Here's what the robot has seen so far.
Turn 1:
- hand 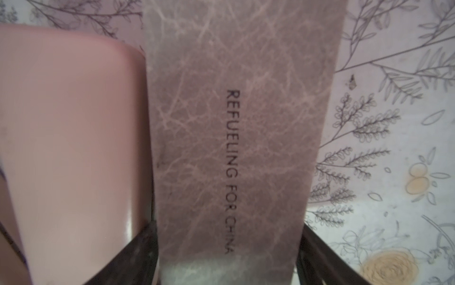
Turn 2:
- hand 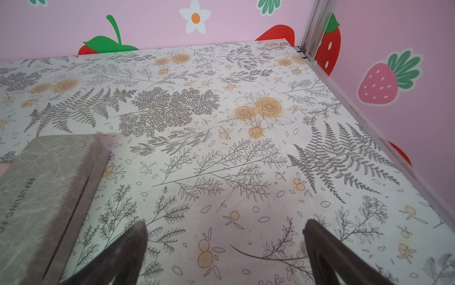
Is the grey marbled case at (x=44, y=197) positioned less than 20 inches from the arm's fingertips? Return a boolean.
True
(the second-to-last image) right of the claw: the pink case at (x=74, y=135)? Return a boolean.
False
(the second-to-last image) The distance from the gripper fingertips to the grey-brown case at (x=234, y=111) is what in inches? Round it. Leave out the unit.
3
